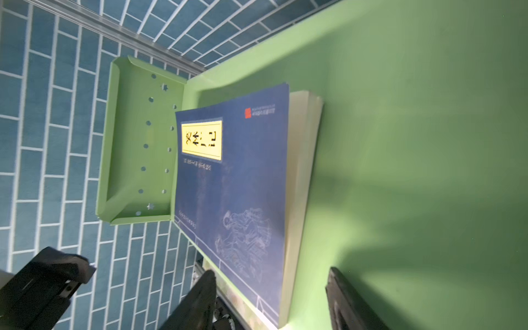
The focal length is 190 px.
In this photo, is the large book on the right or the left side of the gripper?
left

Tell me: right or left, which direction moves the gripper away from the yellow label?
right

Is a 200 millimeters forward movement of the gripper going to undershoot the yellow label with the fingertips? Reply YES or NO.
NO.

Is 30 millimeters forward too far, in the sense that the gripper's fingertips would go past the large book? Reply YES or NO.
NO.

